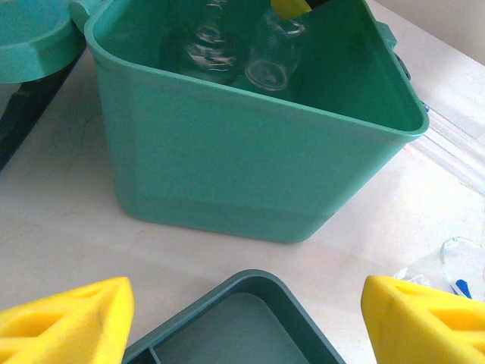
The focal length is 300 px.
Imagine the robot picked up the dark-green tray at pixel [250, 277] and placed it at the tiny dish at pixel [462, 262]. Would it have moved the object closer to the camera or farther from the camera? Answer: Farther
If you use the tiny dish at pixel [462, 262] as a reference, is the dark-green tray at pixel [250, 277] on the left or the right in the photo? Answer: Left
